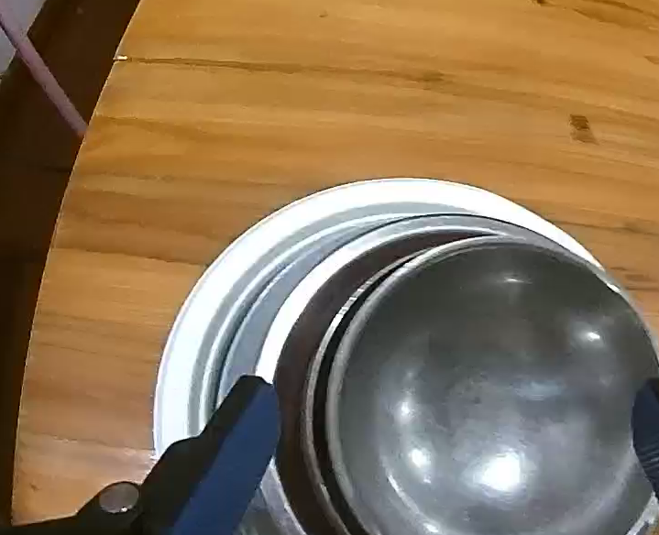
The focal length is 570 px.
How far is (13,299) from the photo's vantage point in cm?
91.4

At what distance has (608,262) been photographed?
283mm

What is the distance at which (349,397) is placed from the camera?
0.510 ft

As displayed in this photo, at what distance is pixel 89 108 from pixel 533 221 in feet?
3.551

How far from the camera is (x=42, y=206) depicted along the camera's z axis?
992 millimetres

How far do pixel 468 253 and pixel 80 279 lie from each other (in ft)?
0.609

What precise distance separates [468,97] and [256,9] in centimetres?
14.9

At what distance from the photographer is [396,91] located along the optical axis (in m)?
0.318

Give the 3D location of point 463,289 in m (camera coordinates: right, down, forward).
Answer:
(0.040, 0.007, 0.167)

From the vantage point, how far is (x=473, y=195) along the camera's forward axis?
0.883 feet

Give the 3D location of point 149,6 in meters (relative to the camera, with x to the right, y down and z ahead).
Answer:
(-0.126, -0.166, 0.332)

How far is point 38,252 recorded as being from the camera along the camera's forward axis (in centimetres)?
95.6

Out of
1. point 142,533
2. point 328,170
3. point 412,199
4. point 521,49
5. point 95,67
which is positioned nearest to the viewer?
point 142,533

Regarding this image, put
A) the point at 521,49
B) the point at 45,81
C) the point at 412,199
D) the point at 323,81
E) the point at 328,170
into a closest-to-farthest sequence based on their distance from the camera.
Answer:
the point at 412,199 → the point at 328,170 → the point at 323,81 → the point at 521,49 → the point at 45,81

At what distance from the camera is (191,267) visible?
0.861 feet

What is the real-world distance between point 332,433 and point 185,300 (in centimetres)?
12.8

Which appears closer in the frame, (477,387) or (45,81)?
(477,387)

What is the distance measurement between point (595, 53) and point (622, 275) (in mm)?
182

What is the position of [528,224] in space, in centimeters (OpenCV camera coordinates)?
(9.7, -2.1, 26.3)

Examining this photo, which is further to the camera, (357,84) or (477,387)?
(357,84)

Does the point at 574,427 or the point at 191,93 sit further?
the point at 191,93

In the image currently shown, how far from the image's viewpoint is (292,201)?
0.260 metres

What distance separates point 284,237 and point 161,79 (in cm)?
13.5
